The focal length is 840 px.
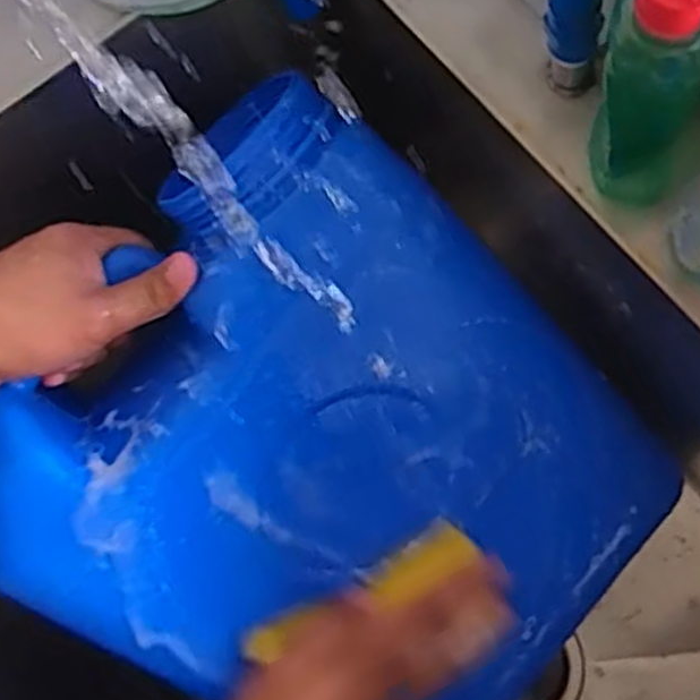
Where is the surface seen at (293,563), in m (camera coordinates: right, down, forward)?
(-0.029, 0.129, 0.540)

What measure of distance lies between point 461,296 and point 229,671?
0.262 m

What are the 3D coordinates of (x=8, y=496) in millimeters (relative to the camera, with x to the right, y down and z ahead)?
(-171, 75, 492)

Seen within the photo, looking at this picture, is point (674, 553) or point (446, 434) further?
point (674, 553)

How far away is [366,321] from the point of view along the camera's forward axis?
1.650 feet

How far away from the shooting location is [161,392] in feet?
1.682

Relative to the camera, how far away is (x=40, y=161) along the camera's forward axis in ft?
1.751

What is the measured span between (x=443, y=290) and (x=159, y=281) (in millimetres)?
160

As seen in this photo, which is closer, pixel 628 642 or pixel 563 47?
pixel 563 47

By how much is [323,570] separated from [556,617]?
0.606 ft

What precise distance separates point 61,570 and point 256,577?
105 mm

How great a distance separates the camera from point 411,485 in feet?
1.783

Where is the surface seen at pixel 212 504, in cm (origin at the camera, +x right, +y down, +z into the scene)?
(-7.2, 8.6, 50.5)

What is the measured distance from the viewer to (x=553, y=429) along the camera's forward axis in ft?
1.850

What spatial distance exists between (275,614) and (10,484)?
0.169 meters

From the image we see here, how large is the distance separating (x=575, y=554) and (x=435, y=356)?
0.643ft

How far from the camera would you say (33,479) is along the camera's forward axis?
0.492 meters

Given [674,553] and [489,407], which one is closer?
[489,407]

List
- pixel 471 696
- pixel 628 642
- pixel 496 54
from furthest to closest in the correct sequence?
1. pixel 628 642
2. pixel 471 696
3. pixel 496 54

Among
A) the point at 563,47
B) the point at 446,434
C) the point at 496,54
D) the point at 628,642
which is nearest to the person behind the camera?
the point at 563,47

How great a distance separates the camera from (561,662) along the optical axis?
2.496 feet

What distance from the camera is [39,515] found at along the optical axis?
0.491 meters

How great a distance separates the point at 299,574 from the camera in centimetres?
54.4
